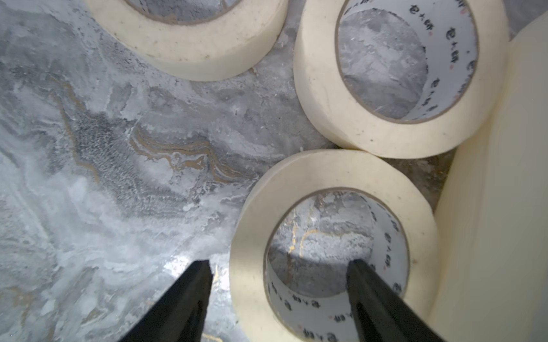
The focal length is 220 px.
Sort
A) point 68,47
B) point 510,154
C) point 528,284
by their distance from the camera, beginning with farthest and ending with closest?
point 68,47 > point 510,154 > point 528,284

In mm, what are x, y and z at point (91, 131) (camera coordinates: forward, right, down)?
(142, -119, -24)

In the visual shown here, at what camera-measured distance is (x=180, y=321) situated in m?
0.080

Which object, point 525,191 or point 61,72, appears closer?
point 525,191

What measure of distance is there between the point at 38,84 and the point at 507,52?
279 mm

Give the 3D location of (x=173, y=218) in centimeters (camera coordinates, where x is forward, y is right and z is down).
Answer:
(14.9, -6.7, 2.9)

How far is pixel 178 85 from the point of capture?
14.1 centimetres

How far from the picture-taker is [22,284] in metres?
0.150

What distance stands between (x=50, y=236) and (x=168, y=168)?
8.5 cm

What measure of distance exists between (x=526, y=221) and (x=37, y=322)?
26.8cm

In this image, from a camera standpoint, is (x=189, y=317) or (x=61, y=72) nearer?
(x=189, y=317)

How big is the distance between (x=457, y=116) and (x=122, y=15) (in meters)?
0.179

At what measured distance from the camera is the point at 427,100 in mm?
135

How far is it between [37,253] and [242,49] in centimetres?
17.9

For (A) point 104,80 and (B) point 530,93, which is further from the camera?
(A) point 104,80

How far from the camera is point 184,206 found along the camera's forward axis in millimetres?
148

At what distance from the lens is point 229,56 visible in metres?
0.110

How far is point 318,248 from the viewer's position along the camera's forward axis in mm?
154

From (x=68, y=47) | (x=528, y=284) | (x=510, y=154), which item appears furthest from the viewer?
(x=68, y=47)

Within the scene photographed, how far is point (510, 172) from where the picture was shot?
0.094 metres

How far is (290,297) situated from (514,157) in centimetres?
13.7

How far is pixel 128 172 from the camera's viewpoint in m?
0.145

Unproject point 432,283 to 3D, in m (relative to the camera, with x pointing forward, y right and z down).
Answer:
(0.120, 0.085, 0.056)
